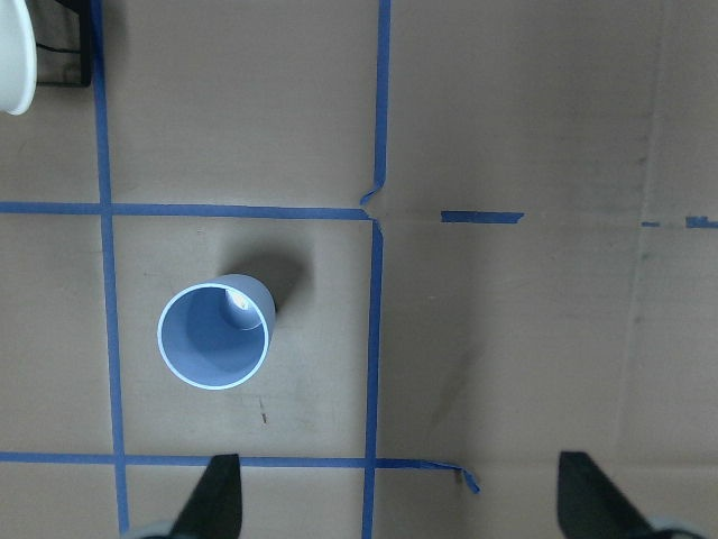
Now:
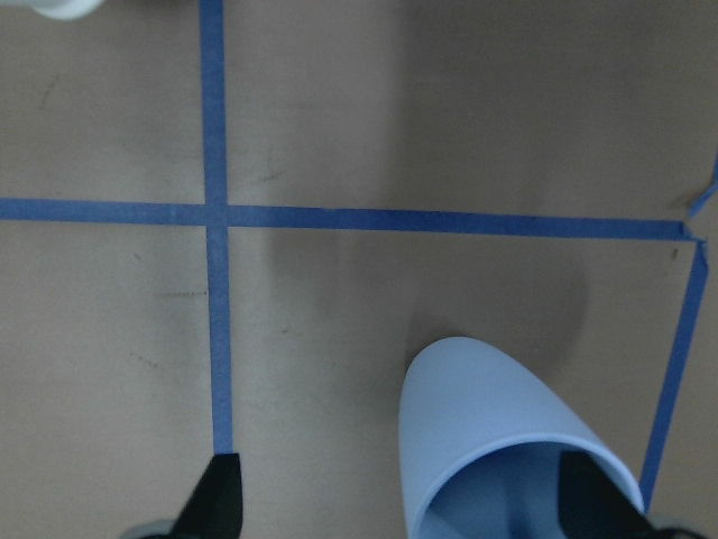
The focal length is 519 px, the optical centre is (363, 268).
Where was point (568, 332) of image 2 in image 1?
[307, 274]
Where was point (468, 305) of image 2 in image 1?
[246, 258]
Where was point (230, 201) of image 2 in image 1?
[113, 201]
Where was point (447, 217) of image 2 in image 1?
[228, 208]
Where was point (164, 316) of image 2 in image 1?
[79, 265]
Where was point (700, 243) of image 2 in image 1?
[374, 221]
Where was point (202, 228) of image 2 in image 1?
[98, 216]
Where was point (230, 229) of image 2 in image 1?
[113, 216]
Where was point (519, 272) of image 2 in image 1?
[273, 238]
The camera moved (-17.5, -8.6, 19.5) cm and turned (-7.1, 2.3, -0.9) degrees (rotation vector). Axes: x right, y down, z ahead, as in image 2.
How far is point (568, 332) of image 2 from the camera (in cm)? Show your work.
In image 1: (307, 274)
Lens distortion: small
With the camera's turn undone = (307, 274) rotated by (7.1, -2.3, 0.9) degrees = (286, 208)
Shift in x = 286 − 568 = -282 px
Pixels from centre = 286 − 363 = -77 px
Depth = (focal length × move right − pixels from centre × move ahead) ÷ shift = (519 × (-17.5) − (-77) × 19.5) ÷ (-282) = (-9082.5 − (-1501.5)) ÷ (-282) = -7581 ÷ (-282) = 26.9 cm
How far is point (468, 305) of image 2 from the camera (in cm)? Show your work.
In image 1: (246, 258)
Lens distortion: small
With the camera's turn undone = (246, 258) rotated by (7.1, -2.3, 0.9) degrees = (223, 191)
Shift in x = 223 − 468 = -245 px
Pixels from centre = 223 − 363 = -140 px
Depth = (focal length × move right − pixels from centre × move ahead) ÷ shift = (519 × (-17.5) − (-140) × 19.5) ÷ (-245) = (-9082.5 − (-2730)) ÷ (-245) = -6352.5 ÷ (-245) = 25.9 cm
